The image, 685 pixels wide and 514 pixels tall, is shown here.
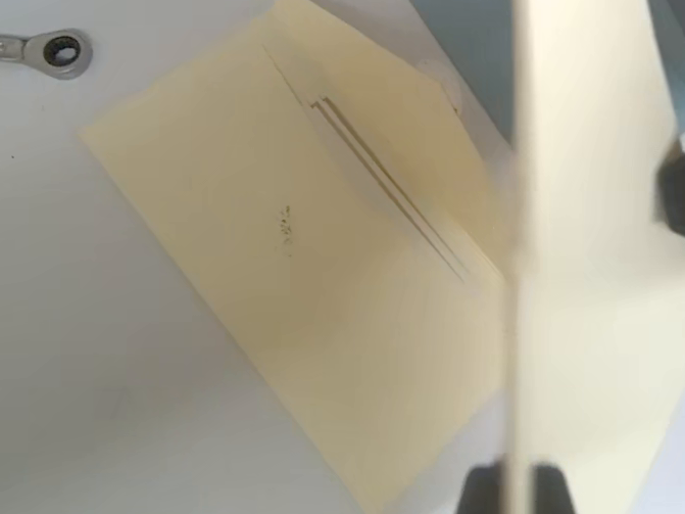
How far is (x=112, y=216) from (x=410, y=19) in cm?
17.2

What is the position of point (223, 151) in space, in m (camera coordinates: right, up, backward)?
(-0.054, 0.050, -0.357)

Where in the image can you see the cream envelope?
(584, 143)

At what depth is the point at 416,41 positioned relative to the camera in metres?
0.368

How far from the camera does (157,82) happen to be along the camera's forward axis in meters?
0.367

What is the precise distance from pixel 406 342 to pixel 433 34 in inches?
6.16

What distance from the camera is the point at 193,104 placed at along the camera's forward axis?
363mm

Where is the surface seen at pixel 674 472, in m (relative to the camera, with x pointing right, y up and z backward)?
(0.155, -0.094, -0.312)

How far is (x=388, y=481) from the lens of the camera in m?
0.320

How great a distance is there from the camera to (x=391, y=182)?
13.75 inches

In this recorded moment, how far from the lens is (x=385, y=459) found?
0.322 m

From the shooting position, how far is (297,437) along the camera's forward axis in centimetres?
32.6

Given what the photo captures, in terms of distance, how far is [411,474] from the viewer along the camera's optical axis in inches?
12.60
